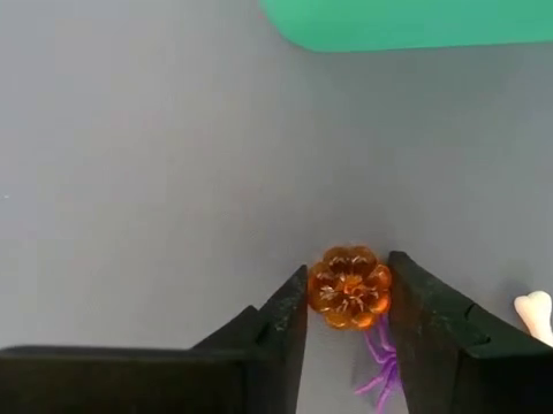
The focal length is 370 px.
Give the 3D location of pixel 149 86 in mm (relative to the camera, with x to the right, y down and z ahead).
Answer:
(-34, -33, 103)

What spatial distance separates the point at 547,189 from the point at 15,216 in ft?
0.484

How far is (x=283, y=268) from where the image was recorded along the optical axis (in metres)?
0.103

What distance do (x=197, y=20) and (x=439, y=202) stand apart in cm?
8.1

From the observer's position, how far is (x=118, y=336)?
109mm

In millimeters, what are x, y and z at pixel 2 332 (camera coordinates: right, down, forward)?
(-79, 37, 112)

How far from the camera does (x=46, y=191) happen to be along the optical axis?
0.108 meters

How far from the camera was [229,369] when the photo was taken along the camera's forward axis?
0.035 m

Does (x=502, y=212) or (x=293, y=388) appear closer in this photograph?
(x=293, y=388)

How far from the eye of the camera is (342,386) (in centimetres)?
10.4

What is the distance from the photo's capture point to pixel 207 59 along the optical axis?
0.101 meters

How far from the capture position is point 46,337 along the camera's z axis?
111 mm

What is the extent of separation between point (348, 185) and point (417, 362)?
0.047 meters

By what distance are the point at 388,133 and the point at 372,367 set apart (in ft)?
0.213

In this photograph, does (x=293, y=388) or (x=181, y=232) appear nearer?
(x=293, y=388)

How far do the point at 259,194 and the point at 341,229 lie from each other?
24mm

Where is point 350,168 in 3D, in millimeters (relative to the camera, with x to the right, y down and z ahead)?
(20, -10, 100)

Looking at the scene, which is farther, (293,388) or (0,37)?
(0,37)

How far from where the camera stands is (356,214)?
0.100 m

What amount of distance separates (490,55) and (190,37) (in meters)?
0.079

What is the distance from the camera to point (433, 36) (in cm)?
9.5
